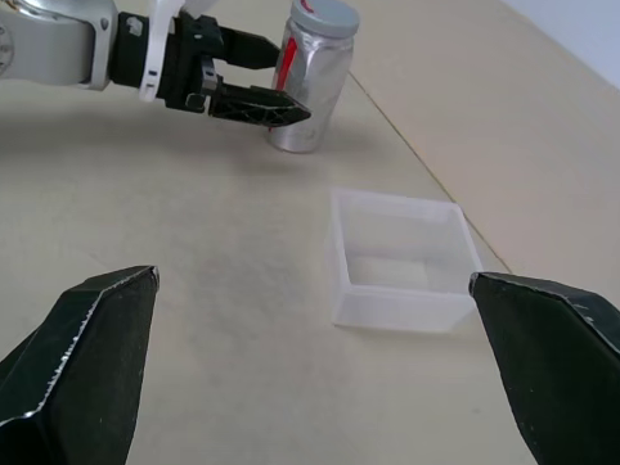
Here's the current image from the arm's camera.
**In the actual world, the point at (391, 366) is how far from the point at (389, 134)?**
0.243 meters.

**camera distance: the point at (256, 108) less than the point at (287, 308)? Reply YES or NO.**
NO.

**How far from the camera would you say the point at (391, 366) is?**
0.295 meters.

